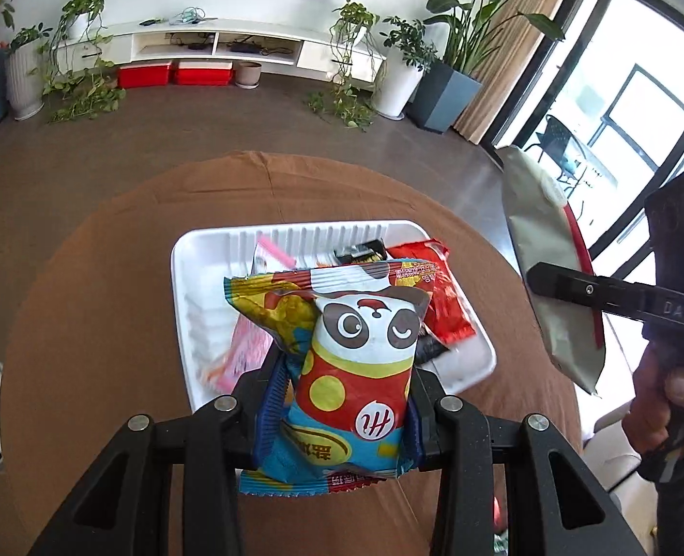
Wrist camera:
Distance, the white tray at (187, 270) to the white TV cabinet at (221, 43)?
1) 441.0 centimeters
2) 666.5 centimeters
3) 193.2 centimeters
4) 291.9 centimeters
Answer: 3
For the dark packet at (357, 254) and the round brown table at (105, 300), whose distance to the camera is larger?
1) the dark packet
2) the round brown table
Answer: 1
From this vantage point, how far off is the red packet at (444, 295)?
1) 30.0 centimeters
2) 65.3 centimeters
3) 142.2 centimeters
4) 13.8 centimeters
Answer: 1
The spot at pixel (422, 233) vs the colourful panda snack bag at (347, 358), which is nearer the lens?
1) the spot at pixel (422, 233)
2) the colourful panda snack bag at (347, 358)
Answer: 2
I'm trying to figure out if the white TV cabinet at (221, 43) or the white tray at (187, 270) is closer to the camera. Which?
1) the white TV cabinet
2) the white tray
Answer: 2
